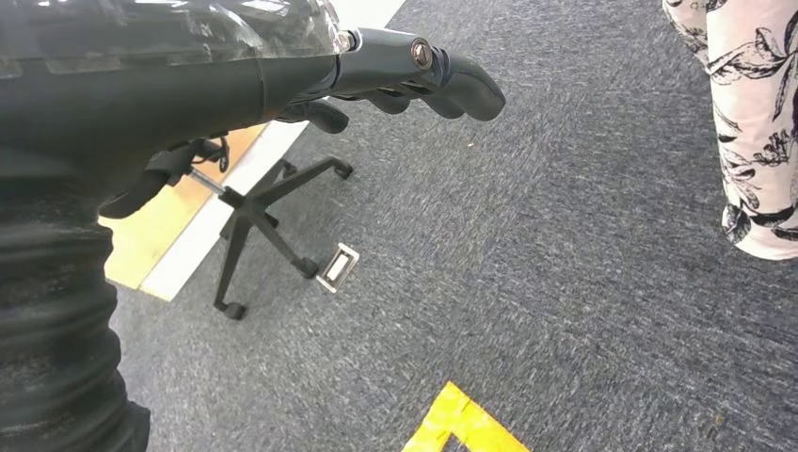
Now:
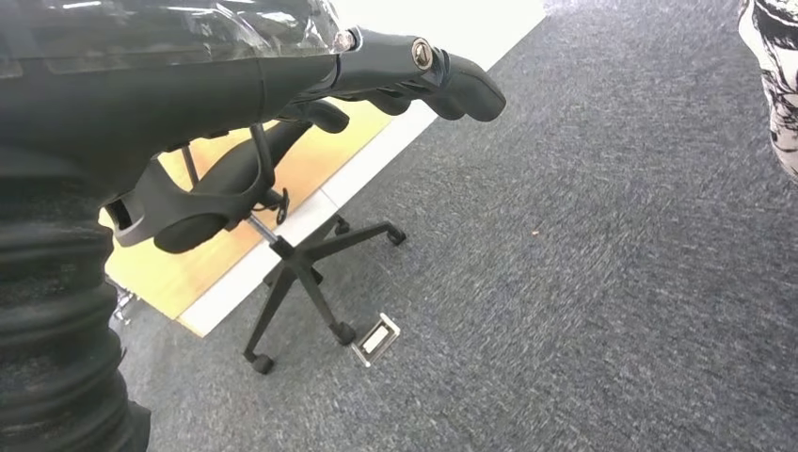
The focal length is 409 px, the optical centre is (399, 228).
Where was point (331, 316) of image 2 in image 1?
[293, 254]
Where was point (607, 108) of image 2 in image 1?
[527, 16]
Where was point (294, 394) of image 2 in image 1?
[269, 330]
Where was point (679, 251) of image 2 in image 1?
[593, 140]
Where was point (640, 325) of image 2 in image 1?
[563, 208]
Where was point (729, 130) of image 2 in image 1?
[632, 23]
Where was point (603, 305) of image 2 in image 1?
[533, 198]
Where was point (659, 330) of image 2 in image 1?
[578, 209]
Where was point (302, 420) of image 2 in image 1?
[281, 350]
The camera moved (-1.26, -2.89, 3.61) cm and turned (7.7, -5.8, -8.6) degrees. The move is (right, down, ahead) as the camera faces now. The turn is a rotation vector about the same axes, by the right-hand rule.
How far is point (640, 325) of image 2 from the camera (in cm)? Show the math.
In image 1: (563, 208)
Lens distortion: small
Corrected for the turn = (563, 208) rotated by (-7.7, 5.8, 8.6) degrees = (611, 293)
Shift in y = 293 - 325 = -32 px
Pixels from centre = 293 - 228 = 65 px
Depth = (focal length * move down - pixels from centre * move ahead) / shift = (409 * (-2.89) - 65 * 3.61) / (-32) = (-1182.01 - 234.65) / (-32) = -1416.66 / (-32) = 44.3 cm
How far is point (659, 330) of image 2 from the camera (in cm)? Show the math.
In image 1: (578, 209)
Lens distortion: small
Corrected for the turn = (578, 209) rotated by (-7.7, 5.8, 8.6) degrees = (628, 296)
Shift in y = 296 - 330 = -34 px
Pixels from centre = 296 - 228 = 68 px
Depth = (focal length * move down - pixels from centre * move ahead) / shift = (409 * (-2.89) - 68 * 3.61) / (-34) = (-1182.01 - 245.48) / (-34) = -1427.49 / (-34) = 42.0 cm
